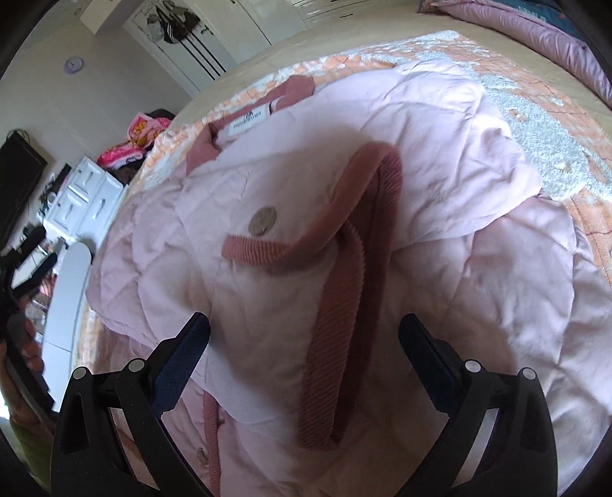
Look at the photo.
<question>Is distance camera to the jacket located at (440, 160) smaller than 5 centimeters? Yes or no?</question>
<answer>No</answer>
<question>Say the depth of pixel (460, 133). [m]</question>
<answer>0.110 meters</answer>
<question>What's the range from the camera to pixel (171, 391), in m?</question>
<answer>0.065 meters</answer>
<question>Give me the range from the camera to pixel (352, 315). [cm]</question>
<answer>8.9 centimeters</answer>
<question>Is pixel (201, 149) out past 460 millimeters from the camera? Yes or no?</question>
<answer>No</answer>
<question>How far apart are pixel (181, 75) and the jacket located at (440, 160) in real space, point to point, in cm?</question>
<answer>361.1 centimeters</answer>
